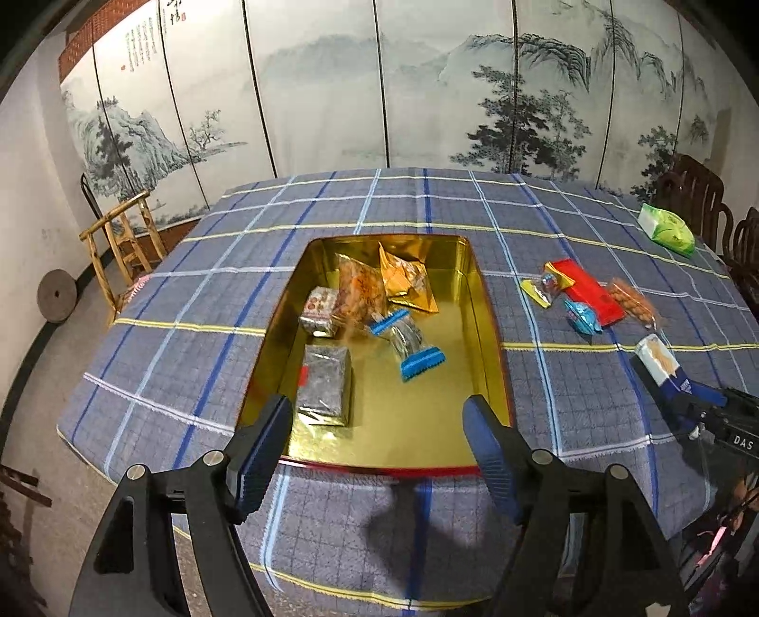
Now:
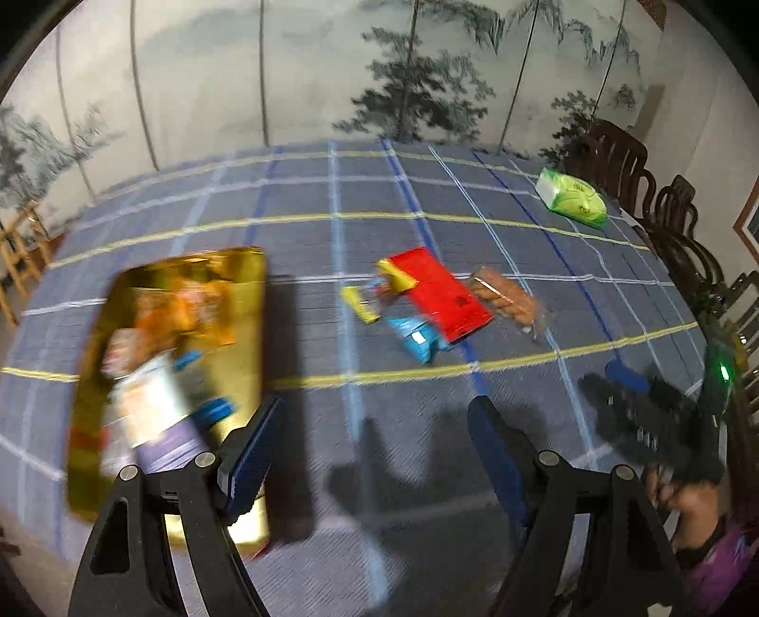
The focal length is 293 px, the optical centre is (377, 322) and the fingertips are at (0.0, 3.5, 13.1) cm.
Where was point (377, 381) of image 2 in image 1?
[557, 349]
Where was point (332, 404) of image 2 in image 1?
[528, 363]
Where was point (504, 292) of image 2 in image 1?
[633, 296]
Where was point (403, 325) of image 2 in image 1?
[571, 311]
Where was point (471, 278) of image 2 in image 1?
[608, 285]
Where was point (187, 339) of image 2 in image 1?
[390, 303]
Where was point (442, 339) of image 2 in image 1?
[597, 324]
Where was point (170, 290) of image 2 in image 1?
[366, 263]
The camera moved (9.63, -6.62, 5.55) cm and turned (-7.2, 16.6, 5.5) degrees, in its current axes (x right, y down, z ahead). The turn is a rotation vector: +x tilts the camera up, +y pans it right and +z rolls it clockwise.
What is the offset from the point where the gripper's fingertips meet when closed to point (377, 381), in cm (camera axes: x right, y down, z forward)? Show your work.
In image 1: (557, 349)
Lens distortion: large, but it has little effect on this depth
With the camera's turn undone = (557, 349) rotated by (7.2, -16.6, -5.5) degrees = (455, 299)
Shift in y = 299 − 381 = -82 px
Pixels from centre = 299 − 322 = -23 px
Depth = (focal length × move down − pixels from centre × move ahead) ÷ shift = (293 × (-6.62) − (-23) × 5.55) ÷ (-82) = (-1939.66 − (-127.65)) ÷ (-82) = -1812.01 ÷ (-82) = 22.1 cm
Right of the camera = (x − centre x) × depth ÷ focal length = (377 − 377) × 22.1 ÷ 293 = 0.0 cm
Down from the camera = (y − centre y) × depth ÷ focal length = (381 − 322) × 22.1 ÷ 293 = 4.5 cm
From the fingertips = (right, down, depth) − fingertips = (0.0, 4.5, 22.1) − (0.0, 3.5, 13.1) = (0.0, 1.0, 9.0) cm
Would closing now pinch that exact spot? no
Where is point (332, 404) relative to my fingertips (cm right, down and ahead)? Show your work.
In image 1: (528, 363)
Lens distortion: too large to triangulate
Depth by eye ≈ 21.2 cm
Right of the camera ≈ -3.4 cm
Down from the camera ≈ 6.1 cm
From the fingertips = (right, down, depth) − fingertips = (-3.4, 6.1, 21.2) − (0.0, 3.5, 13.1) = (-3.4, 2.6, 8.1) cm
Would closing now pinch that exact spot? no
